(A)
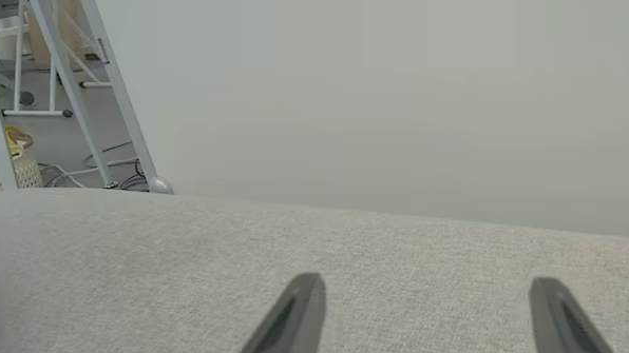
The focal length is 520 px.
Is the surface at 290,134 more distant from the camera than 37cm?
yes
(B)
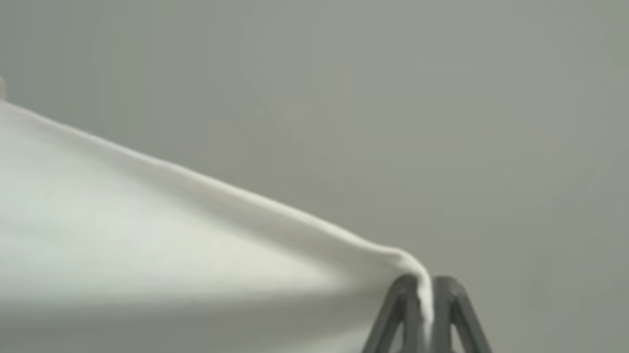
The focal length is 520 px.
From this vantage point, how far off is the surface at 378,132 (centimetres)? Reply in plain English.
Roughly 48.1cm.
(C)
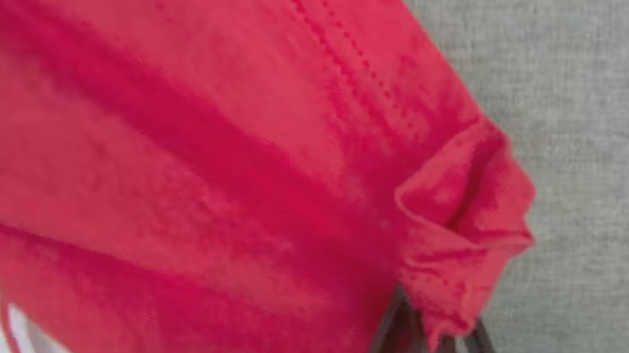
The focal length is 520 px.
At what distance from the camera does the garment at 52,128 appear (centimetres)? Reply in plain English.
Somewhere near 12.3cm.
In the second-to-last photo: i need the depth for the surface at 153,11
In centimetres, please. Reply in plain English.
49.1cm.
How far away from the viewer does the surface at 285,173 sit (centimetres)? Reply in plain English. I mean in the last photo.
I'd say 11.4cm.
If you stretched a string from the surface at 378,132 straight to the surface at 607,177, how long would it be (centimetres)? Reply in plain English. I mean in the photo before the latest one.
I get 21.9cm.
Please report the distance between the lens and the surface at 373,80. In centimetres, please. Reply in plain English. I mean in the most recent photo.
I'd say 10.8cm.
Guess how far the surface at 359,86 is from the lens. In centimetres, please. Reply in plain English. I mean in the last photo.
10.8cm from the camera.
